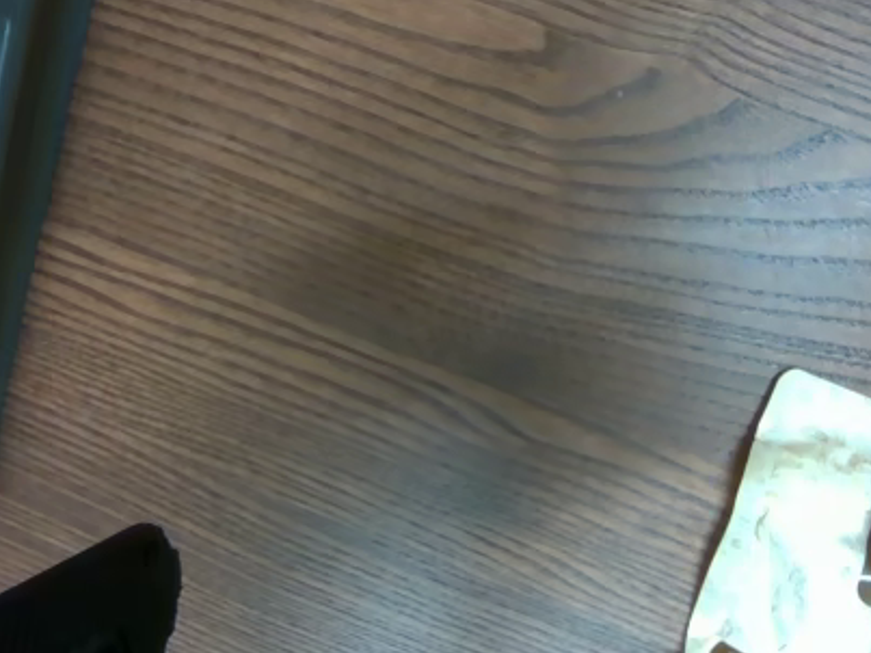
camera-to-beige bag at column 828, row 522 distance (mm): 243
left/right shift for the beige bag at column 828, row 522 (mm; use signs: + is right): +101
